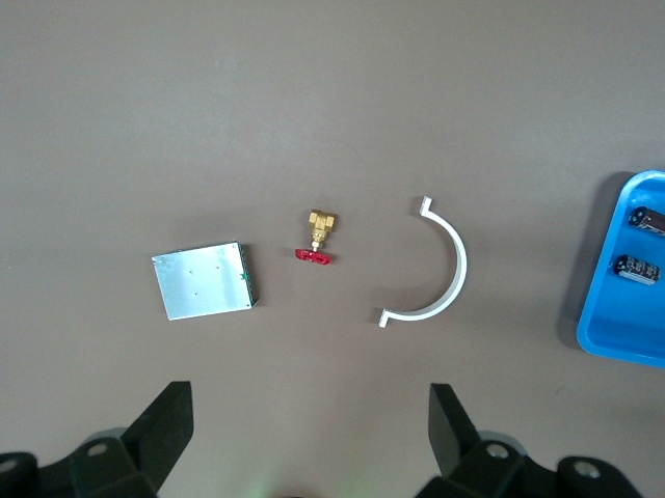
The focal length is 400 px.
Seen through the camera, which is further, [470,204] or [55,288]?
[55,288]

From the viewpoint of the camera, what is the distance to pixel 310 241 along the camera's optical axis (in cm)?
59.5

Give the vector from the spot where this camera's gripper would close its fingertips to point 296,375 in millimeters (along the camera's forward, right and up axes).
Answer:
(472, -52, -130)

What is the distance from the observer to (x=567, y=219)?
56.5cm

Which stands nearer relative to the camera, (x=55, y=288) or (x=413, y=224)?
(x=413, y=224)

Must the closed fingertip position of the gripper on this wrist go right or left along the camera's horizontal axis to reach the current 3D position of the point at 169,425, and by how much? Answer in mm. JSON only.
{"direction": "left", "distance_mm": 44}

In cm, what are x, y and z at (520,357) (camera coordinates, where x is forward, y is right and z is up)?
(60.9, 28.0, -15.8)

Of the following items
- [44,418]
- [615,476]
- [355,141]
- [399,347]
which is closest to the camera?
[615,476]

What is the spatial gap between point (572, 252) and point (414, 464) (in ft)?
1.357

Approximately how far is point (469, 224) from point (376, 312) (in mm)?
187

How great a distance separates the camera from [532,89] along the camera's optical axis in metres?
0.536

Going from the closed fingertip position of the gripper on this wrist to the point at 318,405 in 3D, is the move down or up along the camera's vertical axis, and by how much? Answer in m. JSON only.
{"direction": "down", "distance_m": 0.182}

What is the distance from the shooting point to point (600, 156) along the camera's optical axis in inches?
21.51

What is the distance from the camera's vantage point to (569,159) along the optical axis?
1.804ft

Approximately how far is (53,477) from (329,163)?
0.508 meters

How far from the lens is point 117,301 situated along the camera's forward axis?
632 millimetres

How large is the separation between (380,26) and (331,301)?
389 millimetres

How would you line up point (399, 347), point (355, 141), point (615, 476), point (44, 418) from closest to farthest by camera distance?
point (615, 476) < point (355, 141) < point (399, 347) < point (44, 418)

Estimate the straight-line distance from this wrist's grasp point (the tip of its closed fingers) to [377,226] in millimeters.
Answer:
438

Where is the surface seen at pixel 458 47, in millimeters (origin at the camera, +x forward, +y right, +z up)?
(532, 163, 275)

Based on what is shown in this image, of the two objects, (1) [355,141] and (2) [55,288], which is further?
(2) [55,288]

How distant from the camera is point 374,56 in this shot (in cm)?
54.0

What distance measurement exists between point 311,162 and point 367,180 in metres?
0.084

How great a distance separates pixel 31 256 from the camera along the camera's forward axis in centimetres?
62.5

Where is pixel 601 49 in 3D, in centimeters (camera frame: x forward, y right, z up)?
(52.1, 34.6, 26.7)

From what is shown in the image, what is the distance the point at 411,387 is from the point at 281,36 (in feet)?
1.795

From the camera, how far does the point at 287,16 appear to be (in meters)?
0.537
